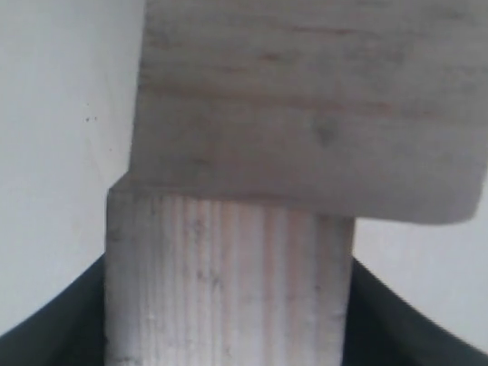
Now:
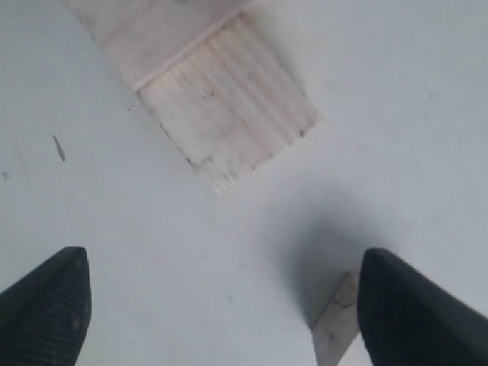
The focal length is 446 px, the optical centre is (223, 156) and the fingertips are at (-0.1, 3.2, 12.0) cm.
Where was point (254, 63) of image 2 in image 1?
[309, 287]
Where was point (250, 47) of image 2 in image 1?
[322, 262]
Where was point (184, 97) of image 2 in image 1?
[172, 249]
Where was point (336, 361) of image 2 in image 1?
out of view
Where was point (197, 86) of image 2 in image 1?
[204, 251]
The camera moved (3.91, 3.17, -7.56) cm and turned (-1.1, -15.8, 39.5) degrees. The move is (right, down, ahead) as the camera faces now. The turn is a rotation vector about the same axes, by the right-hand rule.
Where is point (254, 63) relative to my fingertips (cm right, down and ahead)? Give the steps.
In image 1: (309, 287)
Lens distortion: small
Corrected for the turn = (309, 287) rotated by (1.1, 15.8, -39.5) degrees = (509, 155)
Shift in x = 509 - 254 = 255 px
Pixels from centre = 509 - 223 = 286 px
Depth = (focal length · move right - pixels from centre · move ahead) / shift = (446 · 3.91 - 286 · (-7.56)) / 255 = (1743.86 - (-2162.16)) / 255 = 3906.02 / 255 = 15.3 cm
Right of the camera = (x - centre x) · depth / focal length = (254 - 223) · 15.3 / 446 = 1.1 cm
Down from the camera = (y - centre y) · depth / focal length = (63 - 156) · 15.3 / 446 = -3.2 cm
From the fingertips = (right, down, depth) - fingertips = (1.1, -3.2, 15.3) - (-0.1, 3.2, 12.0) = (1.2, -6.4, 3.3) cm
If I closed now, would that point be between the fingertips? no
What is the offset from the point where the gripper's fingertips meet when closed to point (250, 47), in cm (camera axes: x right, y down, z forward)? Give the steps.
In image 1: (322, 262)
Lens distortion: small
Corrected for the turn = (322, 262) rotated by (1.1, 15.8, -39.5) degrees = (503, 124)
Shift in x = 503 - 250 = 253 px
Pixels from centre = 503 - 223 = 280 px
Depth = (focal length · move right - pixels from centre · move ahead) / shift = (446 · 3.91 - 280 · (-7.56)) / 253 = (1743.86 - (-2116.8)) / 253 = 3860.66 / 253 = 15.3 cm
Right of the camera = (x - centre x) · depth / focal length = (250 - 223) · 15.3 / 446 = 0.9 cm
Down from the camera = (y - centre y) · depth / focal length = (47 - 156) · 15.3 / 446 = -3.7 cm
From the fingertips = (right, down, depth) - fingertips = (0.9, -3.7, 15.3) - (-0.1, 3.2, 12.0) = (1.0, -6.9, 3.3) cm
If I closed now, would that point be between the fingertips? no
